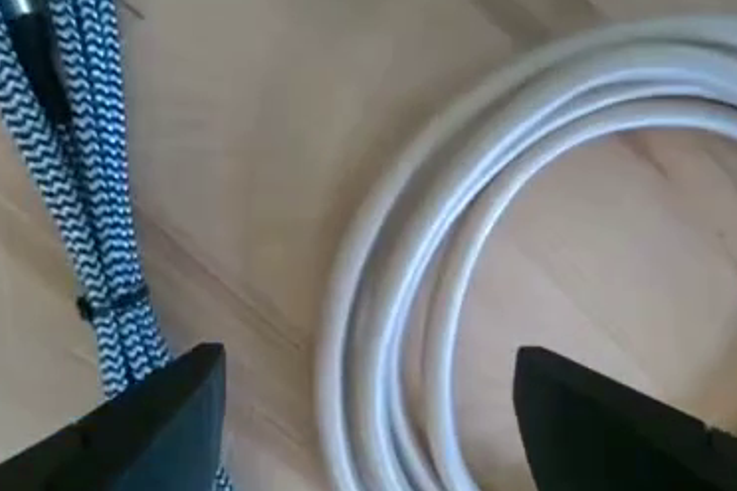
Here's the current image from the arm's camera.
**Ignoring left-right and up-down, how far ahead of the fingers along the gripper's axis is the grey braided strap?**
0.5 inches

**Give me the side offset to the grey braided strap, measured from the fingertips.**
left: 2.0 inches

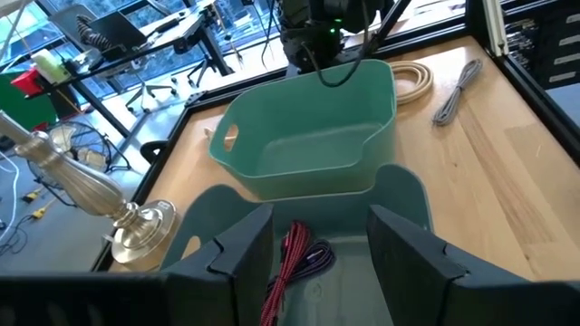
**Ignoring left-right and up-down, how far ahead of the fingers along the gripper's axis is the teal bin near (313, 146)?**
17.1 inches

